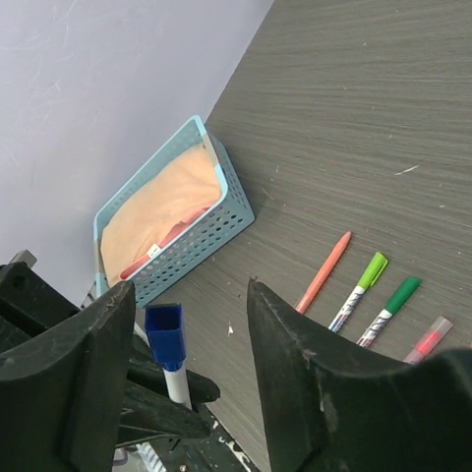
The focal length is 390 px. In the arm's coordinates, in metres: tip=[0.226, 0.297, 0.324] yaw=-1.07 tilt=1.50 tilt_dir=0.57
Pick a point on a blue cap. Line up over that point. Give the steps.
Blue cap: at (164, 320)
Where the gripper would land: (428, 405)
Error right in the image ≈ -0.006 m
Error up in the image ≈ -0.014 m, after correcting for the viewing angle (in raw pixels, the point is above the landing spot)
Image right, in the arm's axes = (cos(yaw), sin(yaw)) = (cos(-1.07), sin(-1.07)) = (0.480, -0.877)
Image up, in the arm's axes = (-sin(yaw), cos(yaw)) = (0.877, 0.480)
Move = error right × image right + error up × image up = -0.006 × (0.480, -0.877) + (-0.014) × (0.877, 0.480) = (-0.015, -0.001) m
Target = tip + move = (0.226, 0.297) + (-0.015, -0.001) = (0.211, 0.296) m
Length of the move = √((-0.015)² + (-0.001)²) = 0.015 m
Lined up before the move (within 0.02 m)? 0.015 < 0.02, so yes
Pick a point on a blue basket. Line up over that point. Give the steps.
Blue basket: at (230, 215)
Where the gripper would land: (428, 405)
Error right in the image ≈ -0.161 m
Error up in the image ≈ 0.264 m
Image right, in the arm's axes = (cos(yaw), sin(yaw)) = (cos(-1.07), sin(-1.07)) = (0.480, -0.877)
Image up, in the arm's axes = (-sin(yaw), cos(yaw)) = (0.877, 0.480)
Move = error right × image right + error up × image up = -0.161 × (0.480, -0.877) + 0.264 × (0.877, 0.480) = (0.154, 0.268) m
Target = tip + move = (0.226, 0.297) + (0.154, 0.268) = (0.380, 0.565) m
Length of the move = √(0.154² + 0.268²) = 0.309 m
Lined up before the move (within 0.02 m)? 0.309 ≥ 0.02, so no
